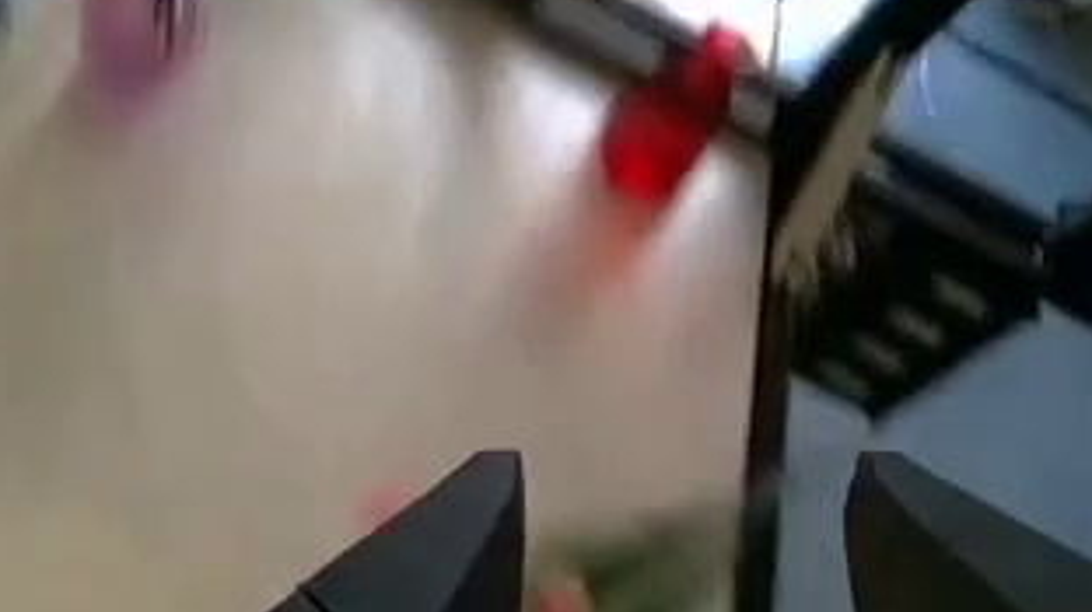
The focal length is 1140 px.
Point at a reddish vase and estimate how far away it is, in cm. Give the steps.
Pixel: (666, 117)
Endpoints: (618, 186), (726, 30)
Span in the image = sqrt((726 - 618)^2 + (186 - 30)^2) = 190 px
True span: about 11.4 cm
Distance = focal length * true span / span in the image = 1140 * 11.4 / 190 = 68.4 cm
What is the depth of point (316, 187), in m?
0.581
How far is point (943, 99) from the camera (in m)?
2.466
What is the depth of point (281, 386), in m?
0.512
